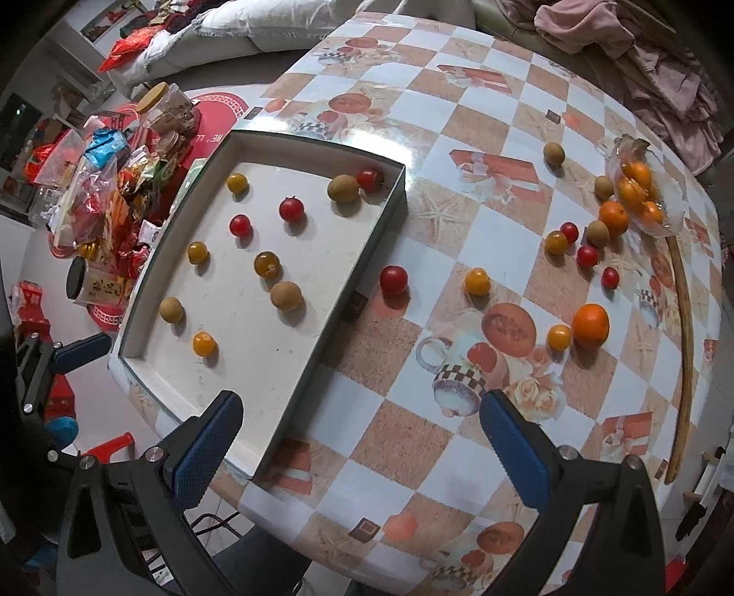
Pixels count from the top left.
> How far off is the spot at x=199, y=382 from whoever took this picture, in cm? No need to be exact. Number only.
24
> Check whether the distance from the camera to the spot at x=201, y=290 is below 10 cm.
No.
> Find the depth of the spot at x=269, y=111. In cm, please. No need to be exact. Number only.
29
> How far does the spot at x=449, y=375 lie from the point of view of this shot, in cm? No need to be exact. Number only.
21
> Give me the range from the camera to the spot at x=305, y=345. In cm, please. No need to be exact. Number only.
23
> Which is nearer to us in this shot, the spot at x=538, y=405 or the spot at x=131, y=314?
spot at x=538, y=405
